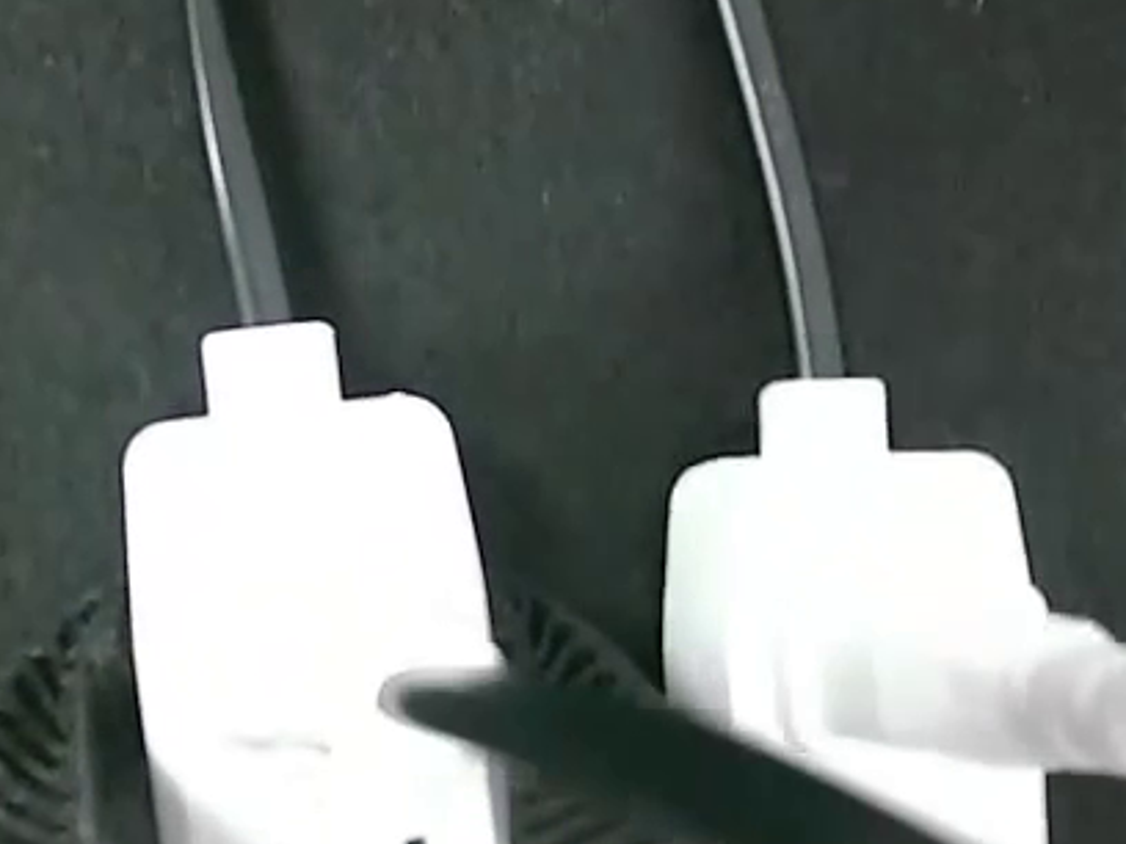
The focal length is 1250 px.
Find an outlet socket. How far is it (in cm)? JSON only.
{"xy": [313, 757], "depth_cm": 9.9}
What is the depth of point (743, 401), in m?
0.123
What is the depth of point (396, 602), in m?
0.100
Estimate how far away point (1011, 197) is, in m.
0.129
